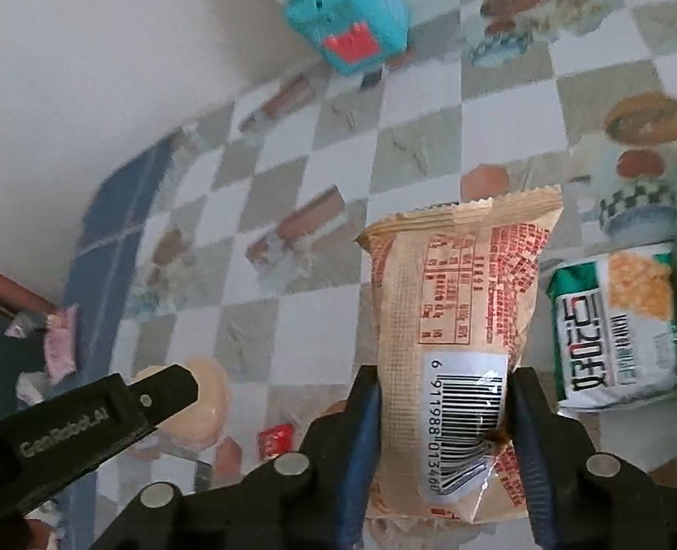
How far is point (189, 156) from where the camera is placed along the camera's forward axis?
0.51m

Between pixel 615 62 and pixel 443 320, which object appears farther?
pixel 615 62

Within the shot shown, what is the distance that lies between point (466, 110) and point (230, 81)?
0.33 m

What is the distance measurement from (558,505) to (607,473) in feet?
0.04

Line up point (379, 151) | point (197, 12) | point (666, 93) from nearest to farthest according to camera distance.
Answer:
point (666, 93) → point (379, 151) → point (197, 12)

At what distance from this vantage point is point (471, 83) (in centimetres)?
29.0

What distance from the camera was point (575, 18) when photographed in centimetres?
25.8

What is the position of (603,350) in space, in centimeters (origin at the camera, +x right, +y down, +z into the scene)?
(10.2, 3.1, 15.5)

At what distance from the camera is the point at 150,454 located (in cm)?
35.0

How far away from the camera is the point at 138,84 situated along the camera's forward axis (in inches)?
20.25

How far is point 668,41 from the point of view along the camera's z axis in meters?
0.20

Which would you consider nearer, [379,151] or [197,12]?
[379,151]

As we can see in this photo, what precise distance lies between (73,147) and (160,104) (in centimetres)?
22.9

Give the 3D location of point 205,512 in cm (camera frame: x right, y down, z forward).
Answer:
(-2.6, 4.1, 7.1)

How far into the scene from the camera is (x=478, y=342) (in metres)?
0.10

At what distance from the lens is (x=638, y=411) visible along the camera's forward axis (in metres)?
0.16

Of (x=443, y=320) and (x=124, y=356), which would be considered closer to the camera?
(x=443, y=320)

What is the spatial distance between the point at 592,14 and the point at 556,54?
2.02 inches

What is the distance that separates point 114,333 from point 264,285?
245 millimetres

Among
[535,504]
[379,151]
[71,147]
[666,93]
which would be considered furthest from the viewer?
[71,147]

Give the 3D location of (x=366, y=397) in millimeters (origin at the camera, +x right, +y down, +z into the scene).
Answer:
(6, 28, 100)

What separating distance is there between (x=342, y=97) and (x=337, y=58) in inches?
1.37

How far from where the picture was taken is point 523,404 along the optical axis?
0.299 feet
